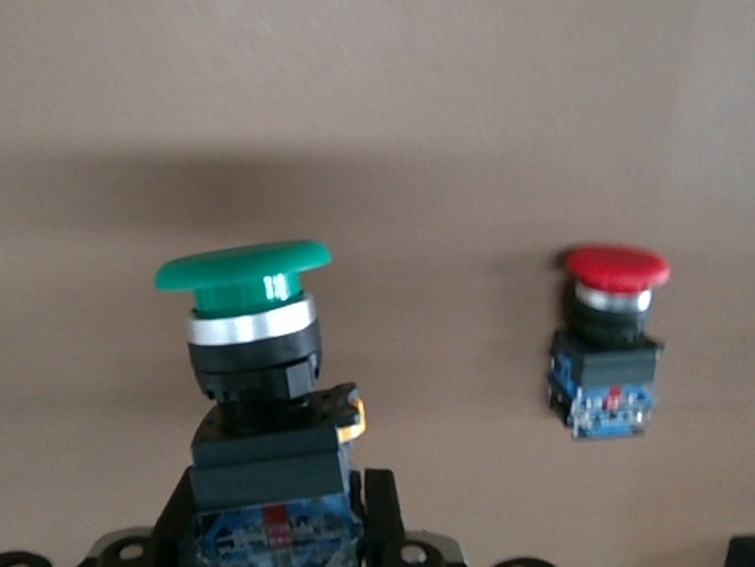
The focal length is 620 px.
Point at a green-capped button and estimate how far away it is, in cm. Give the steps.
Position in the image: (249, 278)
Endpoints: (240, 248), (250, 313)
Span in pixels = sqrt((250 - 240)^2 + (313 - 248)^2) = 66 px
Physical span: about 1.4 cm
Distance from the camera = focal length * physical span / span in pixels = 620 * 1.4 / 66 = 13.2 cm
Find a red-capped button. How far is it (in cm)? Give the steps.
Position in the image: (606, 269)
Endpoints: (567, 269), (669, 269)
Span in pixels = 669 - 567 = 102 px
Physical span: about 3.9 cm
Distance from the camera = focal length * physical span / span in pixels = 620 * 3.9 / 102 = 23.7 cm
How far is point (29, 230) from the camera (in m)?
0.249
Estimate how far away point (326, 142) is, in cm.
24.9
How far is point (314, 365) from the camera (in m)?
0.138
